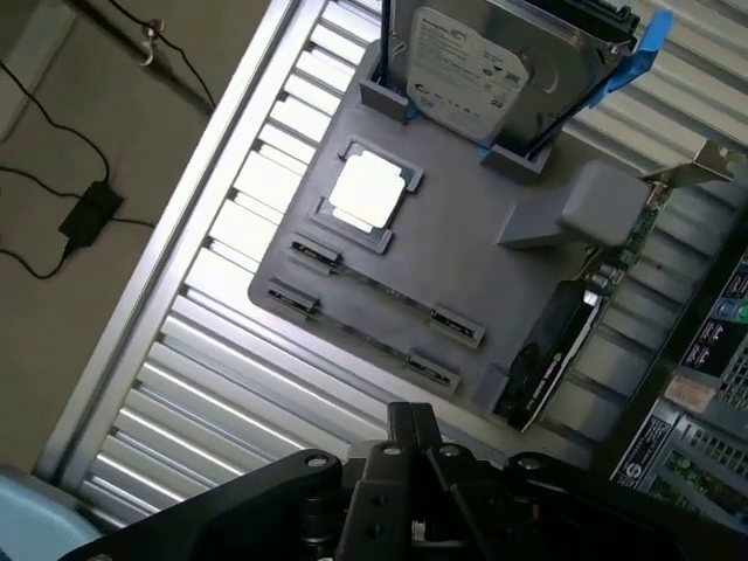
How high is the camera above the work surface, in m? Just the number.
0.334
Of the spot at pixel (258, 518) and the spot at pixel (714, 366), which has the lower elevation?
spot at pixel (714, 366)
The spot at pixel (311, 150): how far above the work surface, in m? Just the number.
0.000
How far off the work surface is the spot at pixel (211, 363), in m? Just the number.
0.000
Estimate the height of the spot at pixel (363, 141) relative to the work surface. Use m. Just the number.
0.020
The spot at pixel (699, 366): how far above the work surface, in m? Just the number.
0.038
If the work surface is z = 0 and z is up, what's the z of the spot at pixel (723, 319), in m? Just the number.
0.035
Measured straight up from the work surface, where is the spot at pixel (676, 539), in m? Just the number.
0.257
